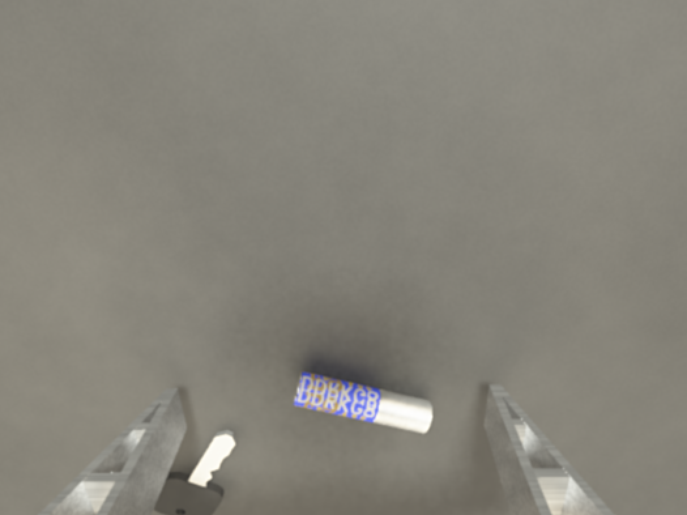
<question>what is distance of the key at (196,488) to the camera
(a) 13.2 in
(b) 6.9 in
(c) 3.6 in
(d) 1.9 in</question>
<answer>b</answer>
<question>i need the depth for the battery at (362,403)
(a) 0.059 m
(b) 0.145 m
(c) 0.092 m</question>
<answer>b</answer>
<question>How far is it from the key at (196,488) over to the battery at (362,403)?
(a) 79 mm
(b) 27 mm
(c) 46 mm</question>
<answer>a</answer>
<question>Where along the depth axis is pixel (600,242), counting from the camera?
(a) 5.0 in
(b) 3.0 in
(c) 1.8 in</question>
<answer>a</answer>
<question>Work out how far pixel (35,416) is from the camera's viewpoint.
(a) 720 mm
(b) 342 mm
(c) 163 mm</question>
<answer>c</answer>
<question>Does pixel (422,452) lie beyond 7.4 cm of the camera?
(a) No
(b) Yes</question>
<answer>b</answer>
